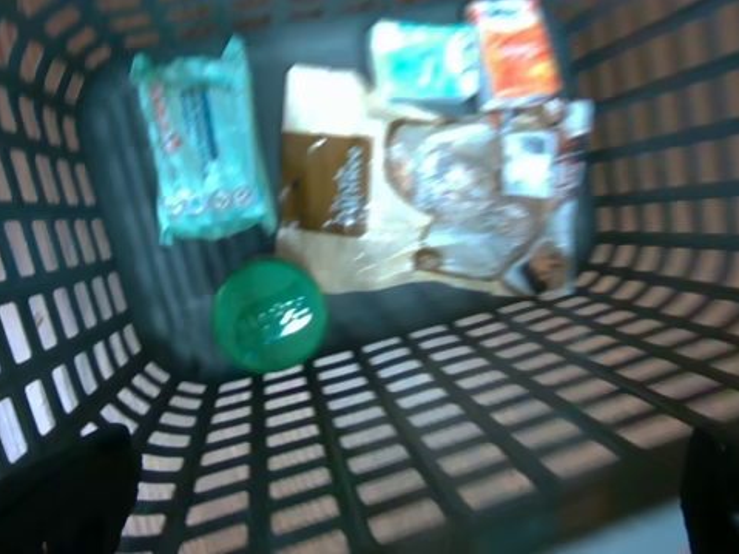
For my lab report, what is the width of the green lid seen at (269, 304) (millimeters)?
roughly 65 millimeters

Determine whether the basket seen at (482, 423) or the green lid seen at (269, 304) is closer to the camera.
the basket

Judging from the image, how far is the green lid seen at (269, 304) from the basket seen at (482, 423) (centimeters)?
roughly 13.5 centimeters

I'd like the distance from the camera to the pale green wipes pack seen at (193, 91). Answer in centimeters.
roughly 32.2 centimeters

